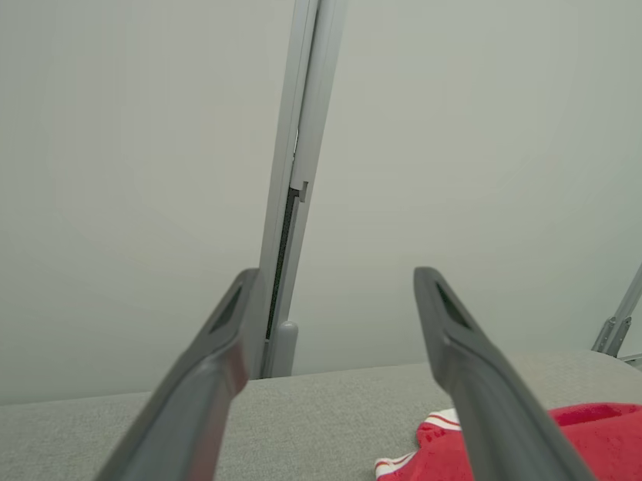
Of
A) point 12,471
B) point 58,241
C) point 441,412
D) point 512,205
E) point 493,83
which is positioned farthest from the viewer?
point 512,205

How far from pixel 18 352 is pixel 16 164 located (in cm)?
28.1

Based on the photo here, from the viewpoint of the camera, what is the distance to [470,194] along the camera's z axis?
28.02 inches

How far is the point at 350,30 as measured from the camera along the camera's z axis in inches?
21.20

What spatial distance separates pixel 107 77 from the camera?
473 millimetres

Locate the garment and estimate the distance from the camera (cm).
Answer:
(633, 459), 19.8 cm

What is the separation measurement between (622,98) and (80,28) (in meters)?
0.95

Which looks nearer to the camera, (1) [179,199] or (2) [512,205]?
(1) [179,199]

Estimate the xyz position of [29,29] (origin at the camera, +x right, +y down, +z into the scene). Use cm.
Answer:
(-32.3, -23.5, 43.2)

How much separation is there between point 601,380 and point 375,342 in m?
0.41

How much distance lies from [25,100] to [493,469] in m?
0.58

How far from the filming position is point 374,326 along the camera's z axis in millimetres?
766

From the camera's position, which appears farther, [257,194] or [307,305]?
[307,305]

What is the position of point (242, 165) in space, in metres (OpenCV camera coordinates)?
(-0.114, -0.111, 0.565)

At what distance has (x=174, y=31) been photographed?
476mm

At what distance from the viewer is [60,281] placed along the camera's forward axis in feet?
1.79

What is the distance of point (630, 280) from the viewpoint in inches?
39.46

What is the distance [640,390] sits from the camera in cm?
46.9
